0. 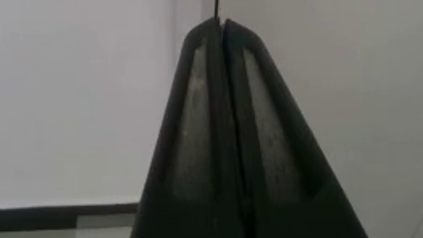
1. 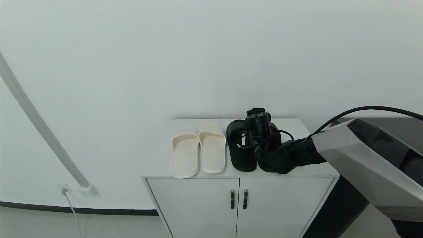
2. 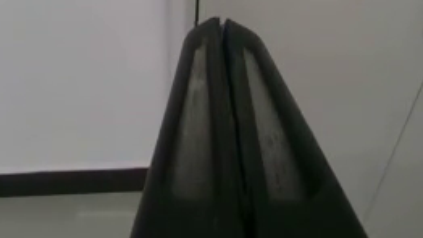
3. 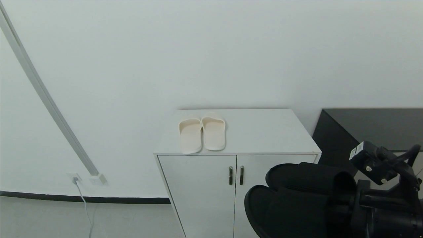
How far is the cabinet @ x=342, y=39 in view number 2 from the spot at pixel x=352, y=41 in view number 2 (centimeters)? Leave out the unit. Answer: 0.9
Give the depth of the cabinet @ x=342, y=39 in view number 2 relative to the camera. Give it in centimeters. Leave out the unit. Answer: 41.8
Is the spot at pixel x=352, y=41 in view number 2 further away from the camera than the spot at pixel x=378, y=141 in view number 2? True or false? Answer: false
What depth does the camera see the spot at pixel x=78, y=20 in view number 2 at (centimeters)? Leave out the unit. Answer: 64.3
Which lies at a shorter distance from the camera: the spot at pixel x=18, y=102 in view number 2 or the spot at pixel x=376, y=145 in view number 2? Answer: spot at pixel x=376, y=145 in view number 2
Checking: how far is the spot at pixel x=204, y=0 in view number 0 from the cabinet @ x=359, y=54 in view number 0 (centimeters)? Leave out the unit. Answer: 10.9
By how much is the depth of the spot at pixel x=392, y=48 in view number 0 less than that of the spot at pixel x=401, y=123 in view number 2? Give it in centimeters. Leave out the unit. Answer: 17.9
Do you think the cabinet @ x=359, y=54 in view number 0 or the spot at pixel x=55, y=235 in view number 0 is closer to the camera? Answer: cabinet @ x=359, y=54 in view number 0
